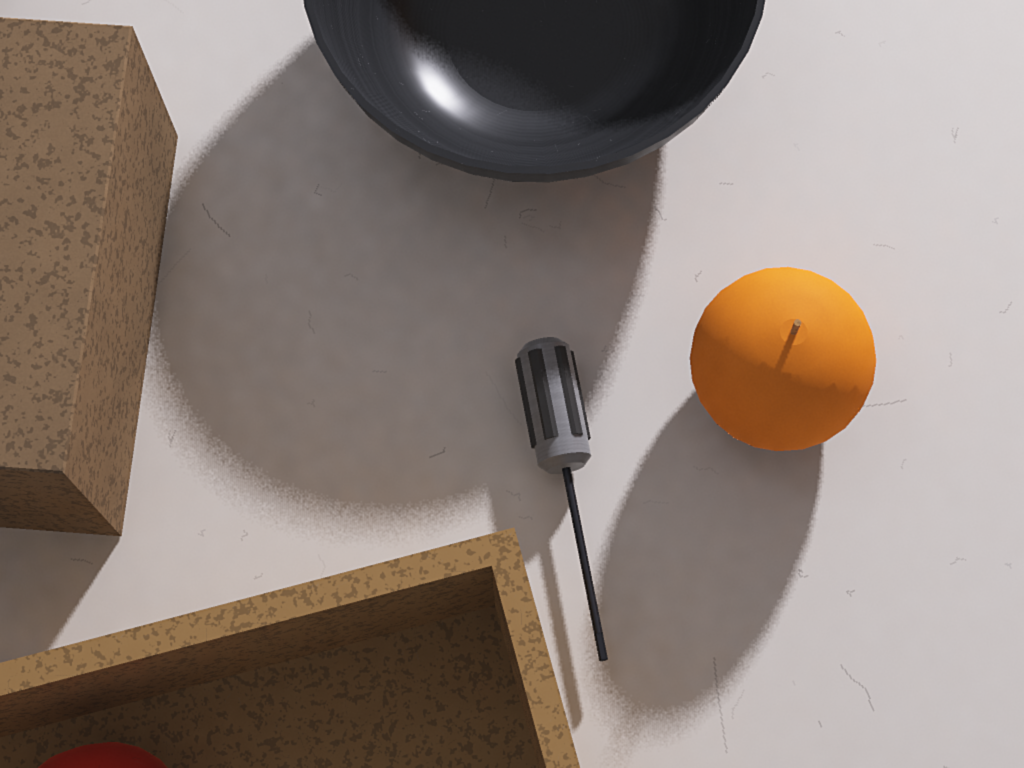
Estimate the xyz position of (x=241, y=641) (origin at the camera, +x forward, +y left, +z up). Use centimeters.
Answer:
(64.8, 9.2, -8.7)

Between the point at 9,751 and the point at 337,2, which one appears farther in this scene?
the point at 337,2

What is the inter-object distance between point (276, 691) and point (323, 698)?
17 millimetres

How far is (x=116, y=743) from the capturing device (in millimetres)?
657

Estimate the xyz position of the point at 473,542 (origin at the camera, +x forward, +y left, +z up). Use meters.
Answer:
(0.641, 0.013, -0.053)

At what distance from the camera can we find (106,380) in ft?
2.223

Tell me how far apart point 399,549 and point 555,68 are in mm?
206

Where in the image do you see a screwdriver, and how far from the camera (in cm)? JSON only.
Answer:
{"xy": [559, 435], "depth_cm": 70.8}

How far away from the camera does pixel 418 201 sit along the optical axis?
75.9cm

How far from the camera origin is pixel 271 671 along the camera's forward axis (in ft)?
2.300

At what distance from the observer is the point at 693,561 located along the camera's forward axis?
2.347ft

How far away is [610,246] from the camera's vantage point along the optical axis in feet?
2.470

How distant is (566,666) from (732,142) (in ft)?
0.725

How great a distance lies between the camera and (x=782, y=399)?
67.6 centimetres

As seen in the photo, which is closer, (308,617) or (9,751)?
(308,617)

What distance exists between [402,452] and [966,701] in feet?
0.750

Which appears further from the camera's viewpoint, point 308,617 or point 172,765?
point 172,765

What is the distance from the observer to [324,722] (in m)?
0.695
